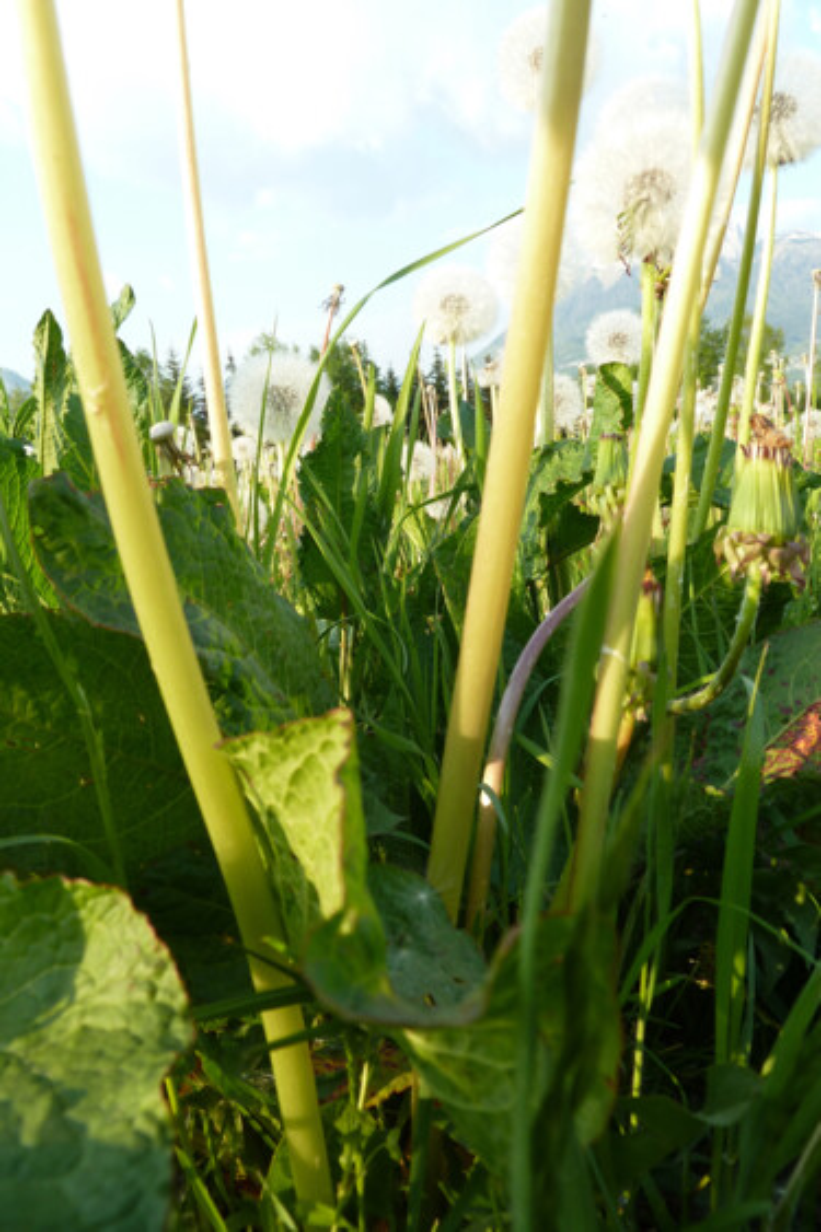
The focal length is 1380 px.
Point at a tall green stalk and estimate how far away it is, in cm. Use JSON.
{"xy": [758, 316], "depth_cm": 39.0}
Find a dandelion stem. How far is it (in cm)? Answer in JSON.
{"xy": [502, 749], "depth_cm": 25.2}
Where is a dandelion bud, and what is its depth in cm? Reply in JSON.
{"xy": [765, 513], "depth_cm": 25.7}
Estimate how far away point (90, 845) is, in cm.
25.5
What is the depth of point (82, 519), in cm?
24.5
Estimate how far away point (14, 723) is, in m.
0.243
